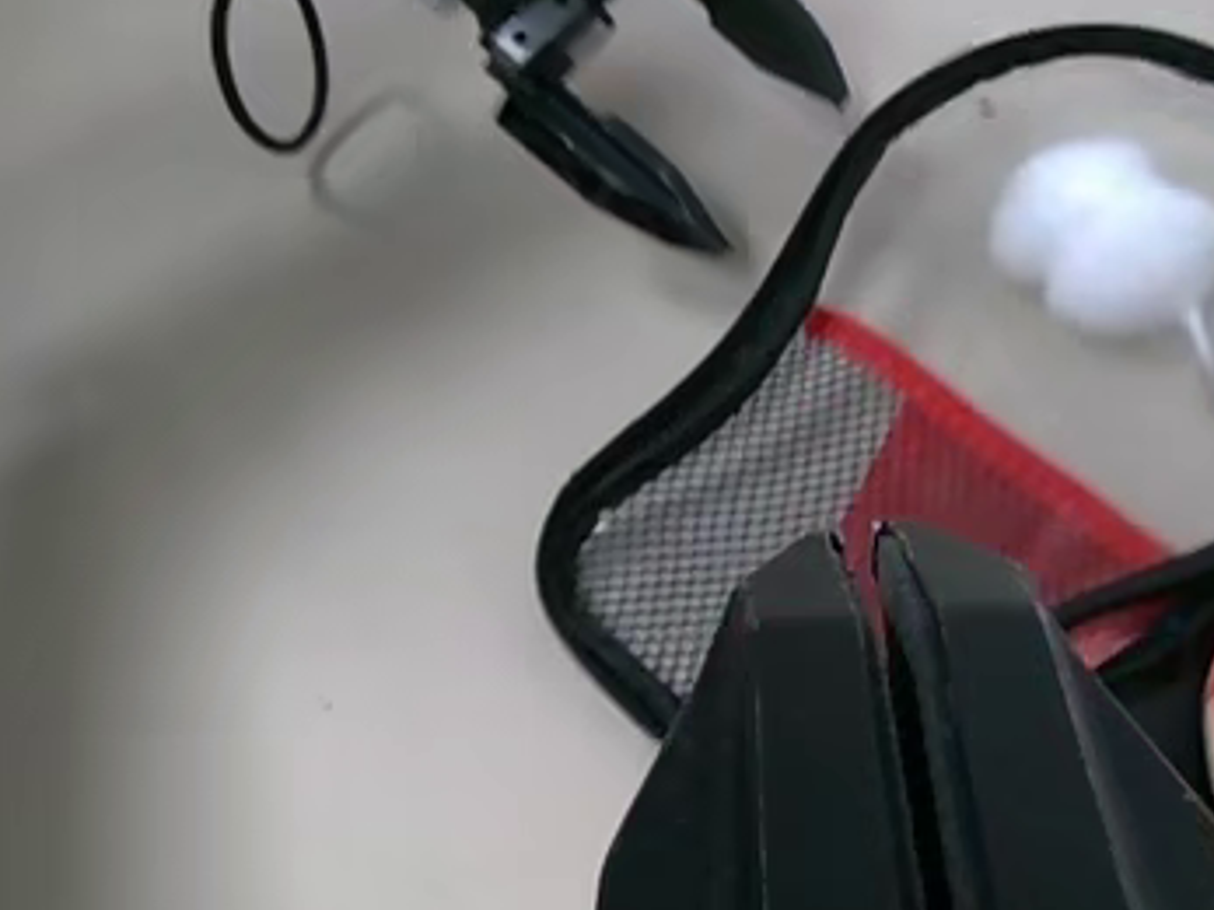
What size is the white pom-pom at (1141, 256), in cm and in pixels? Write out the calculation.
Real size ≈ 4.7 cm
Opposite edges: (1103, 333), (1176, 186)
Apparent size = sqrt((1176 - 1103)^2 + (333 - 186)^2) = 164 px
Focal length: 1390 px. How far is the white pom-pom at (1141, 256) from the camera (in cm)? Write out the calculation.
Distance from the camera = focal length * real size / apparent size = 1390 * 4.7 / 164 = 39.8 cm
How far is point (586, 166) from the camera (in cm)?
40.2
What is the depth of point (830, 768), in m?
0.067
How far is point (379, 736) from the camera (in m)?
0.331
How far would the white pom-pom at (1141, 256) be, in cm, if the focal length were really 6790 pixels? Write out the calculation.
Distance from the camera = focal length * real size / apparent size = 6790 * 4.7 / 164 = 194.6 cm
